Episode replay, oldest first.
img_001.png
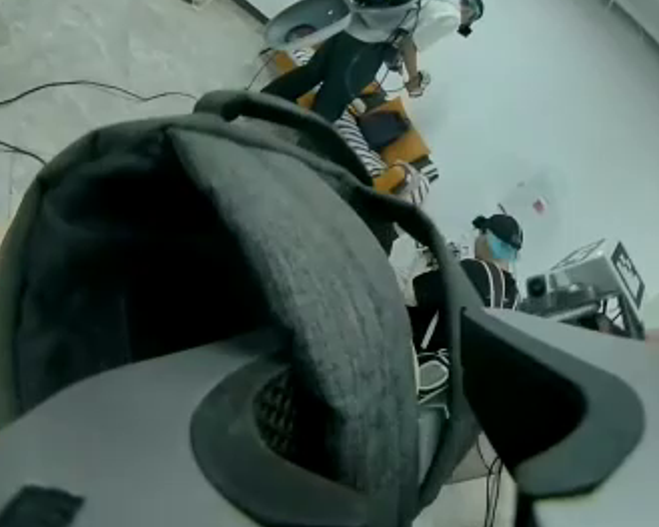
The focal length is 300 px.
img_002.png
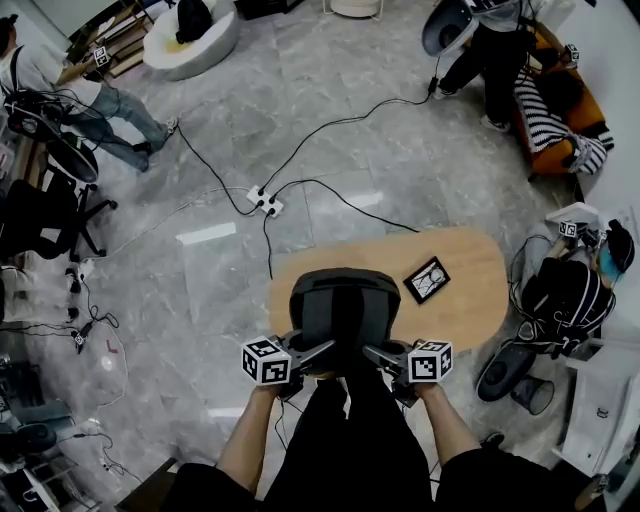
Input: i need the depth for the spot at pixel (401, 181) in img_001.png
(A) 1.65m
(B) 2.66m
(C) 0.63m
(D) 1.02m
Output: (A) 1.65m
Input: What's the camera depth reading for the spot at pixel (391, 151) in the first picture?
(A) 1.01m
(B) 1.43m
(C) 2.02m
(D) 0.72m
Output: (C) 2.02m
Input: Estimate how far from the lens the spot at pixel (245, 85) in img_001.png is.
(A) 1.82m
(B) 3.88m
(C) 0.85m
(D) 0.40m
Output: (A) 1.82m
